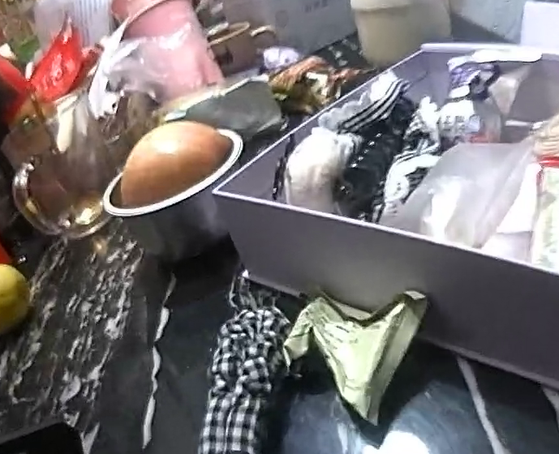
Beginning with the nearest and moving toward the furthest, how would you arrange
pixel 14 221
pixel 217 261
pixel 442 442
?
pixel 442 442
pixel 217 261
pixel 14 221

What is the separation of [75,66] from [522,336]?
1.737ft

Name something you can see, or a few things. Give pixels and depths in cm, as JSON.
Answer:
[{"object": "black-and-white checked cloth", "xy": [244, 378], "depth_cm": 19.2}, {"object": "pale green crumpled wrapper", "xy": [364, 347], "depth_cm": 19.0}, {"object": "open lavender box", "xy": [454, 297], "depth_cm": 17.6}]

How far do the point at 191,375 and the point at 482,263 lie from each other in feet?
0.499

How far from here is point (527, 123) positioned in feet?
1.092

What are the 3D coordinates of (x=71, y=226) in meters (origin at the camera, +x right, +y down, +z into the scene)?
(-0.181, -0.007, 0.408)

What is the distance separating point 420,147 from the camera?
27.3cm

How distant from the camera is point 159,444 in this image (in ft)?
0.691

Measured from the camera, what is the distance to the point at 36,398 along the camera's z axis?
272mm

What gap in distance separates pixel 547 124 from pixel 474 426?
0.207m

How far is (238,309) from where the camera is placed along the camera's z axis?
0.269 metres

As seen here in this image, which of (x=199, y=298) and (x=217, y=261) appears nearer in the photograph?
(x=199, y=298)

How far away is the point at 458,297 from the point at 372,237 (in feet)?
0.131

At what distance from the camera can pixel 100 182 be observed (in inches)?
16.76

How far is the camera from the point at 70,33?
0.556 metres

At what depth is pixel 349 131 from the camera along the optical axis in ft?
0.884

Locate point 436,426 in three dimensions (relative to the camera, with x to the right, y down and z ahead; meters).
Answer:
(0.058, 0.075, 0.171)

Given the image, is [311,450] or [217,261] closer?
[311,450]
